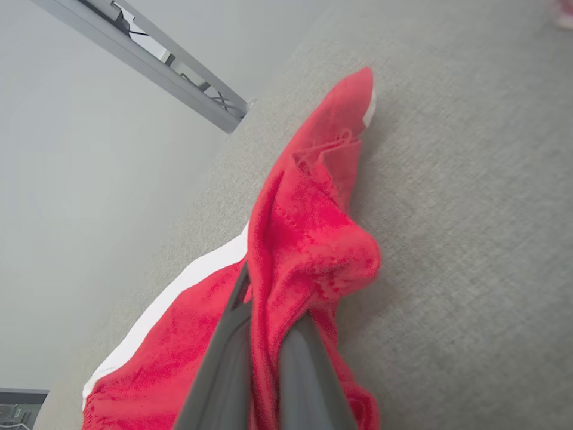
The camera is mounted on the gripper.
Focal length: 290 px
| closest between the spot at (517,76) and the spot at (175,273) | the spot at (517,76) |
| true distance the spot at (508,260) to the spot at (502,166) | 3.4 cm |
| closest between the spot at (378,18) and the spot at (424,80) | the spot at (424,80) |
